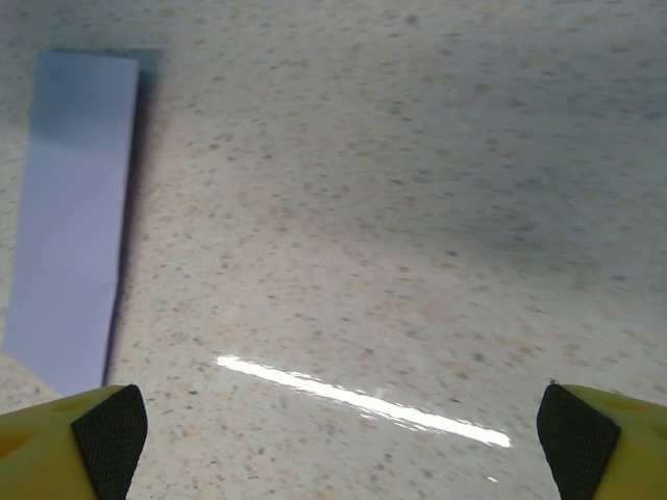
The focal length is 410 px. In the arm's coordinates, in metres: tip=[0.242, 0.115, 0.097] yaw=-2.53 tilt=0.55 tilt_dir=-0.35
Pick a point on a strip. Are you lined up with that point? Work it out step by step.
Strip: pixel (73, 219)
Going straight down, the gripper lands at: (409, 331)
Gap right in the picture: about -0.199 m
Gap up in the picture: about 0.055 m
Picture right, in the arm's axes = (cos(yaw), sin(yaw)) = (cos(-2.53), sin(-2.53)) = (-0.819, -0.574)
Picture up, in the arm's axes = (-sin(yaw), cos(yaw)) = (0.574, -0.819)
Move = gap right * picture right + gap up * picture up = -0.199 * (-0.819, -0.574) + 0.055 * (0.574, -0.819) = (0.195, 0.069) m
Goal = tip + move = (0.242, 0.115) + (0.195, 0.069) = (0.437, 0.184) m
Length of the move = sqrt(0.195^2 + 0.069^2) = 0.207 m
Lined up (within 0.02 m)? 0.207 >= 0.02, so no
